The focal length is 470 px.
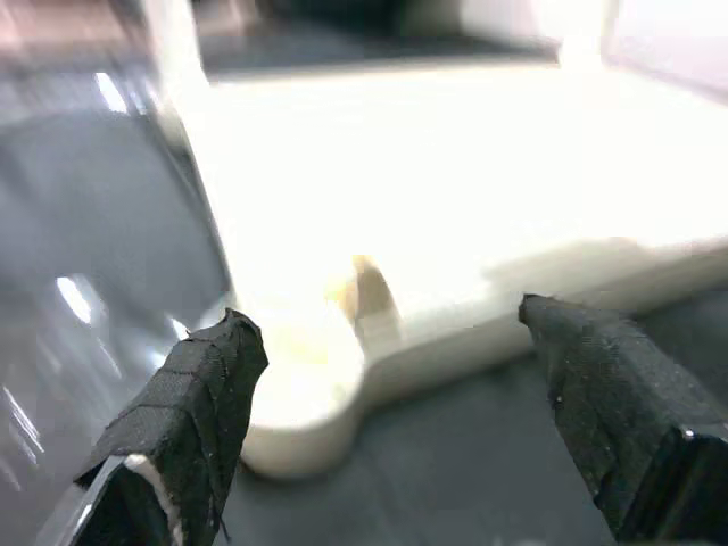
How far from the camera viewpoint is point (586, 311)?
0.085m

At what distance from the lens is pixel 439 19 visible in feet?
2.868

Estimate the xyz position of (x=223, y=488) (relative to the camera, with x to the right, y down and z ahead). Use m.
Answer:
(-0.025, 0.038, 0.079)

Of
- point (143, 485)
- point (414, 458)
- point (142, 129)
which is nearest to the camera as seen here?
point (143, 485)

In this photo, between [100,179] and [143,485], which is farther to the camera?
[100,179]

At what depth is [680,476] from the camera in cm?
6.0

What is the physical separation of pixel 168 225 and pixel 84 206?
0.075 metres

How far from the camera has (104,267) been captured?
28.8cm

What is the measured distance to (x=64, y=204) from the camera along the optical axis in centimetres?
34.4

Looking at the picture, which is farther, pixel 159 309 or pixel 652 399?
pixel 159 309

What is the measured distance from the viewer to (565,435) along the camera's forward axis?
0.282 feet

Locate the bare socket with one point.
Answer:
(300, 342)

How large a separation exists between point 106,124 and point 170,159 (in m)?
0.124

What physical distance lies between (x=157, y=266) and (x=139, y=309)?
39 millimetres

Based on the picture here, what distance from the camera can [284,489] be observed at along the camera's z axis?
18.0 cm

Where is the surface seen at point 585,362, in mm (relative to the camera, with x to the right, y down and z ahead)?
(38, 15, 78)

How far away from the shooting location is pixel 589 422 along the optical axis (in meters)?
0.078
